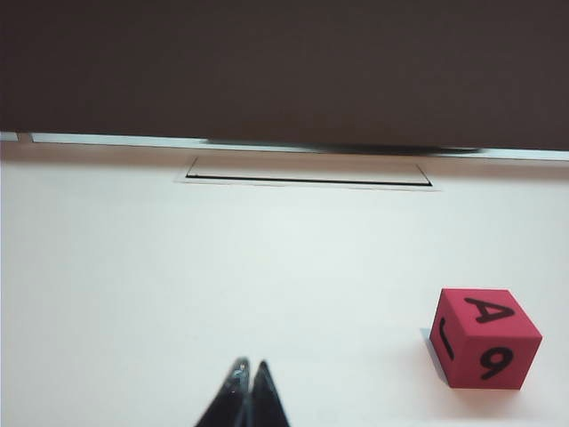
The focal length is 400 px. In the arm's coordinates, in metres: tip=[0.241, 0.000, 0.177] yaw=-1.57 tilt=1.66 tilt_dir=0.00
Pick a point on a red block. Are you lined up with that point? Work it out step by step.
Red block: at (484, 340)
Going straight down, the gripper lands: below the picture
Offset right in the picture ≈ 0.137 m
Offset up in the picture ≈ 0.143 m
Picture right, in the arm's axes = (cos(yaw), sin(yaw)) = (cos(-1.57), sin(-1.57)) = (0.001, -1.000)
Picture up, in the arm's axes = (-sin(yaw), cos(yaw)) = (1.000, 0.001)
Move = offset right × picture right + offset up × picture up = 0.137 × (0.001, -1.000) + 0.143 × (1.000, 0.001) = (0.143, -0.137) m
Target = tip + move = (0.241, 0.000) + (0.143, -0.137) = (0.384, -0.137) m
Length of the move = √(0.143² + (-0.137)²) = 0.198 m
Lined up (within 0.02 m)? 0.198 ≥ 0.02, so no
